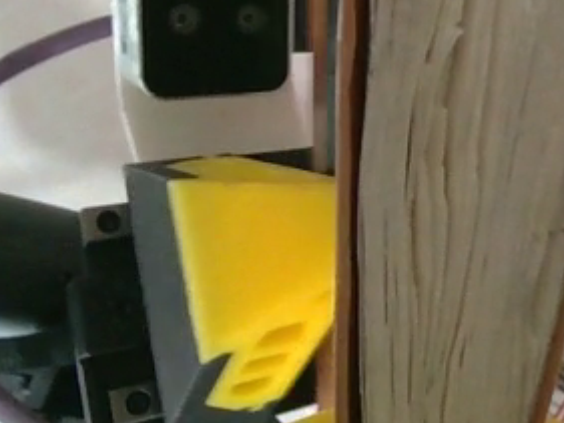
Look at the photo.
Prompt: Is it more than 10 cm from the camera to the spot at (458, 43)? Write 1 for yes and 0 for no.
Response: 0

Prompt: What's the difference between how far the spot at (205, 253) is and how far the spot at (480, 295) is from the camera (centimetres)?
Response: approx. 8.1 cm

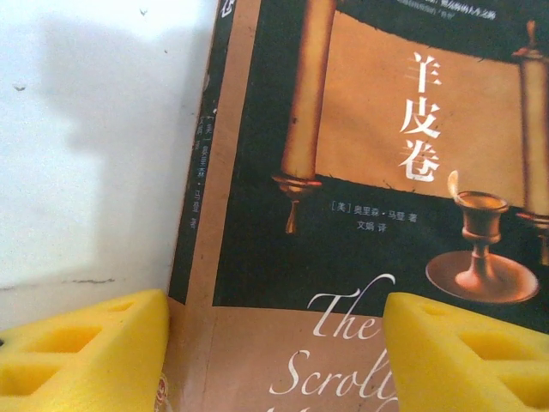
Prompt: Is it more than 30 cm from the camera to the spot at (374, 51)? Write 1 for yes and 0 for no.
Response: 0

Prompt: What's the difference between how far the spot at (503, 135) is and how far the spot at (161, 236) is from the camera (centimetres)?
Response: approx. 3.0 cm

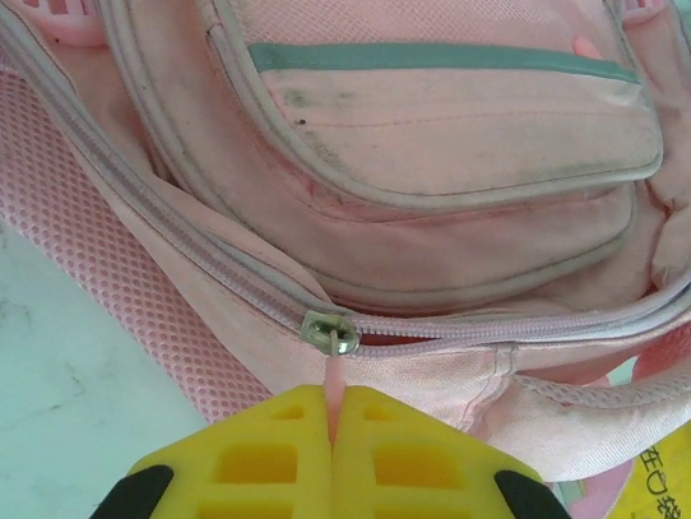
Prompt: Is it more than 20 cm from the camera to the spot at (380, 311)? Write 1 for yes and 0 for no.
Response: 0

